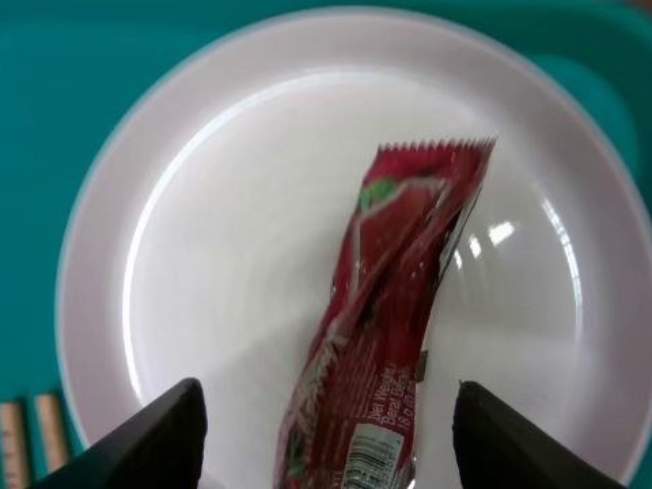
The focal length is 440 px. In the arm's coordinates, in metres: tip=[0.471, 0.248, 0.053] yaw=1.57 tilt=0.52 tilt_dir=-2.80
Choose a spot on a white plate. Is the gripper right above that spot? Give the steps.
White plate: at (197, 273)
Going straight down, the gripper lands at: (357, 357)
Error right in the image ≈ -0.057 m
Error up in the image ≈ 0.026 m
Image right, in the arm's axes = (cos(yaw), sin(yaw)) = (cos(1.57), sin(1.57)) = (0.001, 1.000)
Image up, in the arm's axes = (-sin(yaw), cos(yaw)) = (-1.000, 0.001)
Move = error right × image right + error up × image up = -0.057 × (0.001, 1.000) + 0.026 × (-1.000, 0.001) = (-0.026, -0.057) m
New position = tip + move = (0.471, 0.248) + (-0.026, -0.057) = (0.445, 0.191) m
Length of the move = √((-0.026)² + (-0.057)²) = 0.063 m
Lined up (within 0.02 m)? 0.063 ≥ 0.02, so no
